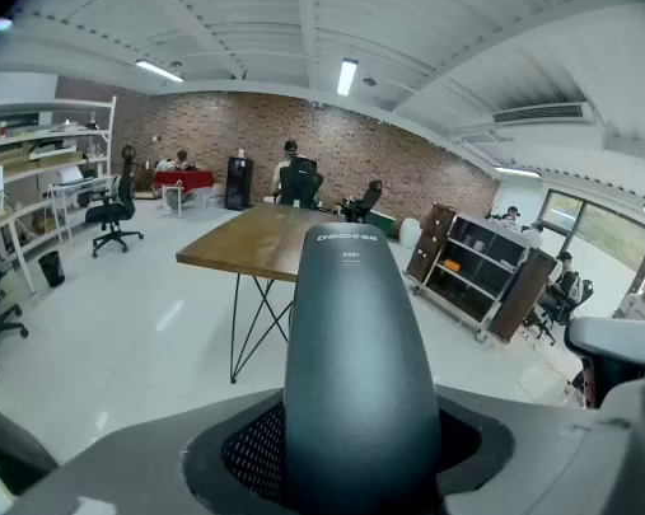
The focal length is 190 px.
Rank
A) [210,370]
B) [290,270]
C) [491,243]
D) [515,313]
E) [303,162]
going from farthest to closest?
[303,162], [491,243], [515,313], [210,370], [290,270]

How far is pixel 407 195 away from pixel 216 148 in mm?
3969

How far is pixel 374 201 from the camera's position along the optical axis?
247.5 centimetres

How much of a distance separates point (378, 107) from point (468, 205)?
113.23 inches

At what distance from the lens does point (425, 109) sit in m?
2.640

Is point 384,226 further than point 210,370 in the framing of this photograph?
Yes

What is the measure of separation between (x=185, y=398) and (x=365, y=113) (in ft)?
14.400

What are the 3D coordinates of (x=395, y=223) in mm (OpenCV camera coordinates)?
(1544, -766, 3951)

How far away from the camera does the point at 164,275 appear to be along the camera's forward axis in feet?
4.606

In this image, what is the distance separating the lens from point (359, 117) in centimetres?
322.0

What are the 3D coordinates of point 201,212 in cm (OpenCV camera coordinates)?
(-208.4, -79.9, 308.9)

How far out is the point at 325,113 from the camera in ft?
10.553

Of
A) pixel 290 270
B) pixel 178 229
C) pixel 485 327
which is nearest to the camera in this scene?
pixel 290 270

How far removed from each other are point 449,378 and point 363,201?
241.3cm

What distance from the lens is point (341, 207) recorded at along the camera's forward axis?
2620mm

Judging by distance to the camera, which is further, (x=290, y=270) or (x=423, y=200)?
(x=423, y=200)

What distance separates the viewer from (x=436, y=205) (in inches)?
64.97

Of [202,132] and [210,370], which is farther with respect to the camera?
[202,132]

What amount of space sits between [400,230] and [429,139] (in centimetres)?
199.6

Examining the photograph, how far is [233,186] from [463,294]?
3.973 m

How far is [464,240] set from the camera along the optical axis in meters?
1.504

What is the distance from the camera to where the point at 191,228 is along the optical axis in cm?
240.6

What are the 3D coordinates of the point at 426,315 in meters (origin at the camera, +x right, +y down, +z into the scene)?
(0.971, 0.536, 1.575)
